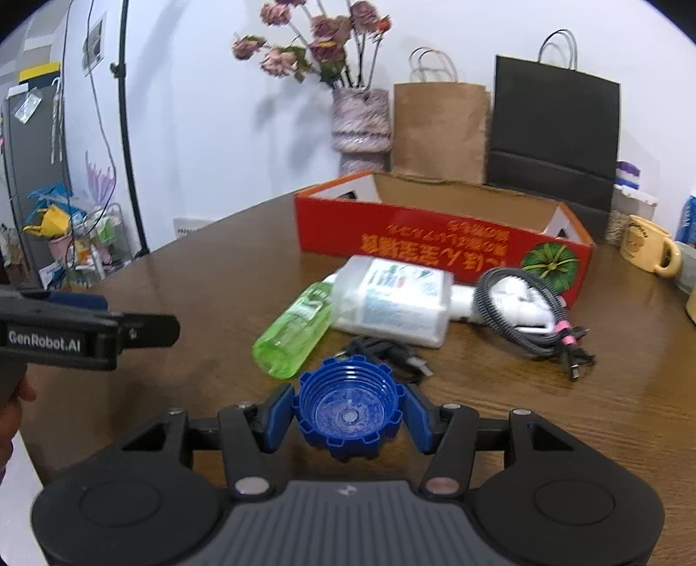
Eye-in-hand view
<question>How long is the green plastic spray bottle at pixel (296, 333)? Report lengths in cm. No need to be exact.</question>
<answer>around 7 cm</answer>
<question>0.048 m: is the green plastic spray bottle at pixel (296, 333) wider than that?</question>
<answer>nope</answer>
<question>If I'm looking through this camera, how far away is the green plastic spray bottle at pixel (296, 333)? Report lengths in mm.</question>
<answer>around 204 mm</answer>
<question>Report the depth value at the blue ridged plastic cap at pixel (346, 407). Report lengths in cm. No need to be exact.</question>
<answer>around 14 cm</answer>
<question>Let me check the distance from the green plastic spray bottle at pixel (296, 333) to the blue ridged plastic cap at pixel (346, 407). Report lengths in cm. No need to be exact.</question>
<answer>around 8 cm</answer>
